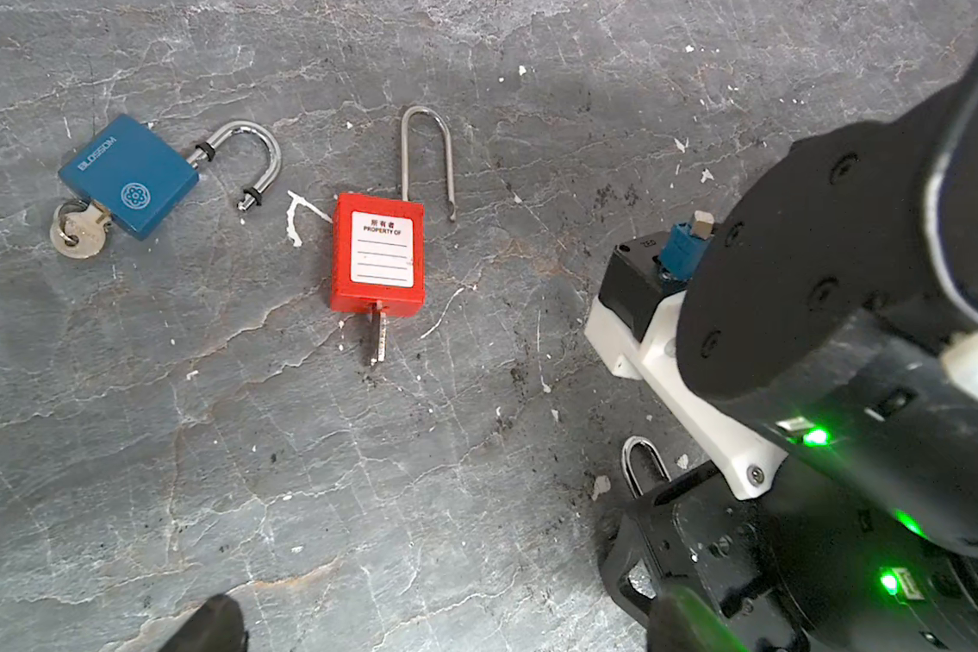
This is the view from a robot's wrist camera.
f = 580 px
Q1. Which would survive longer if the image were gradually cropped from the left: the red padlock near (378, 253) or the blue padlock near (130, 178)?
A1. the red padlock

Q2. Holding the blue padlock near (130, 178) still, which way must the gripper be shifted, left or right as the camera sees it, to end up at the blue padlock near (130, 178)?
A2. left

